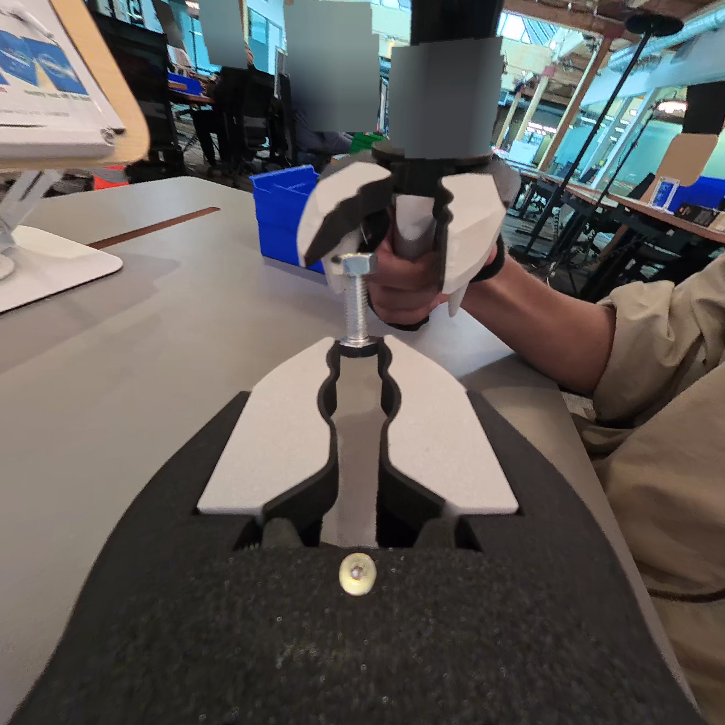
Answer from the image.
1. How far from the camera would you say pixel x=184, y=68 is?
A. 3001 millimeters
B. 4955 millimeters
A
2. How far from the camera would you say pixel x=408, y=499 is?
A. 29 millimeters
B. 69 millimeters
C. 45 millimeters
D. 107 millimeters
B
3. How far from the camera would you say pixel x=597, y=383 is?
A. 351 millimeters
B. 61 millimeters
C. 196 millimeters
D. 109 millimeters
A
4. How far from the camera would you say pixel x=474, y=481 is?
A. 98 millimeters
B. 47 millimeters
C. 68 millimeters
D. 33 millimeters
C
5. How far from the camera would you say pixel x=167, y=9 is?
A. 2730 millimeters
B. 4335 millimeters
A
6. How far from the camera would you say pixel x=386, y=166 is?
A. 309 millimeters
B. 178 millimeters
B
